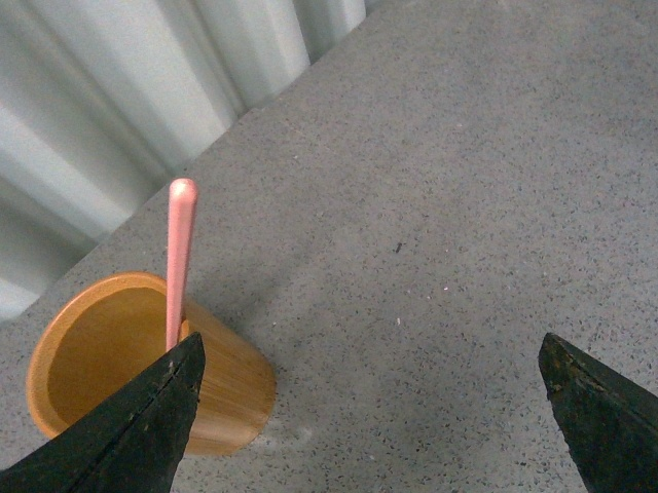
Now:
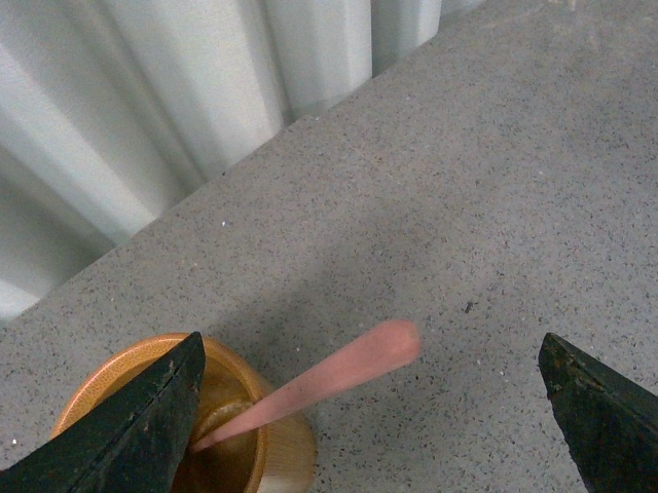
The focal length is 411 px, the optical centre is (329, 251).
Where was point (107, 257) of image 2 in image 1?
[92, 253]
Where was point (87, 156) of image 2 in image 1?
[59, 165]
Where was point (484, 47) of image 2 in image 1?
[407, 24]
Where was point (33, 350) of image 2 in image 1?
[37, 337]
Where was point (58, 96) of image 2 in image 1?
[24, 115]
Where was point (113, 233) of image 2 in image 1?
[96, 233]
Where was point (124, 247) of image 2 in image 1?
[106, 243]
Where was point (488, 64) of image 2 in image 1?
[411, 38]
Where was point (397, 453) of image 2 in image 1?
[342, 375]
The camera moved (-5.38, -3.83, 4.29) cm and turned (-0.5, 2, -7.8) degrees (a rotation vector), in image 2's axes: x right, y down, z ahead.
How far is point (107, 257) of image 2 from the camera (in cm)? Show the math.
In image 1: (92, 253)
Lens distortion: small
Without the rotation = (92, 253) rotated by (0.5, -2, 7.8) degrees = (75, 216)
Parallax in y = 216 − 257 = -41 px
Pixels from centre = 216 − 251 = -35 px
Depth = (focal length × move down − pixels from centre × move ahead) / parallax = (411 × (-3.83) − (-35) × 4.29) / (-41) = (-1574.13 − (-150.15)) / (-41) = -1423.98 / (-41) = 34.7 cm
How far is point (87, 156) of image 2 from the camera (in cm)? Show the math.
In image 1: (59, 165)
Lens distortion: small
Without the rotation = (59, 165) rotated by (0.5, -2, 7.8) degrees = (52, 121)
Parallax in x = 52 − 87 = -35 px
Pixels from centre = 52 − 329 = -277 px
Depth = (focal length × move right − pixels from centre × move ahead) / parallax = (411 × (-5.38) − (-277) × 4.29) / (-35) = (-2211.18 − (-1188.33)) / (-35) = -1022.85 / (-35) = 29.2 cm
